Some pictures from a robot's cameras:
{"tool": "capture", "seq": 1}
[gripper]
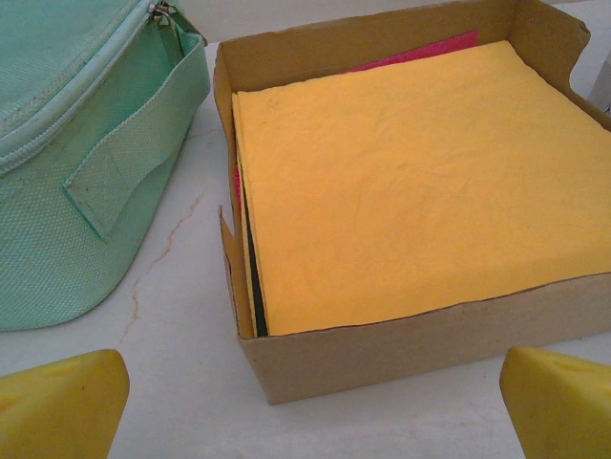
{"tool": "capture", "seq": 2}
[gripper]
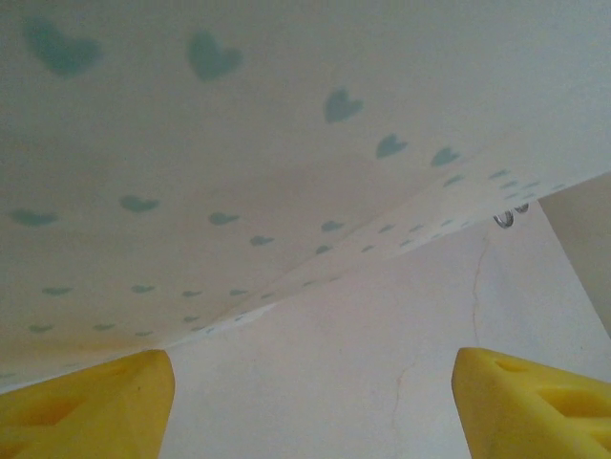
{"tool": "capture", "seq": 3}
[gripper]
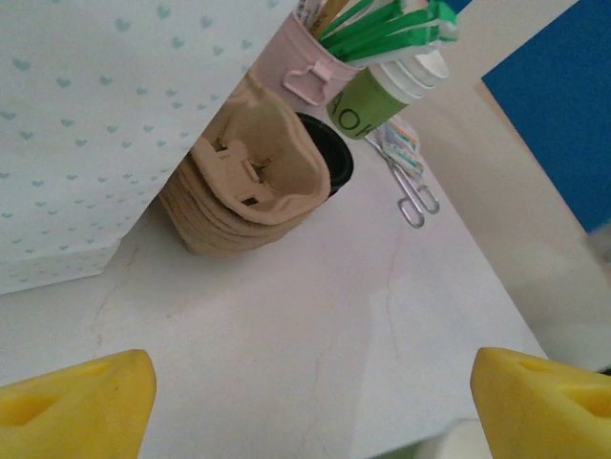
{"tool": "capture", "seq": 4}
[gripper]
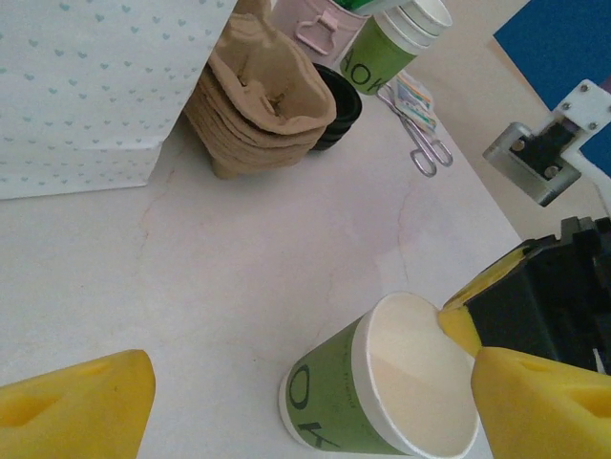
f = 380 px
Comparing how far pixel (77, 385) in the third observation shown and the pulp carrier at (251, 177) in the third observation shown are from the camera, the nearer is pixel (77, 385) in the third observation shown.
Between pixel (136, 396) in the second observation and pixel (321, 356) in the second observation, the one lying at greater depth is pixel (321, 356) in the second observation.
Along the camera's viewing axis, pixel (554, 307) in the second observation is 436 millimetres out.
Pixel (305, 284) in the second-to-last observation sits 339 millimetres from the camera.
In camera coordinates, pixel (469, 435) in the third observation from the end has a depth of 86 millimetres.
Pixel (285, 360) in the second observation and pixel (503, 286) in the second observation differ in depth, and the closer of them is pixel (285, 360) in the second observation.
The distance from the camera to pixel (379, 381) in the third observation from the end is 242 millimetres.
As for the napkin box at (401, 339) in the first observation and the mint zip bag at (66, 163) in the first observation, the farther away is the mint zip bag.
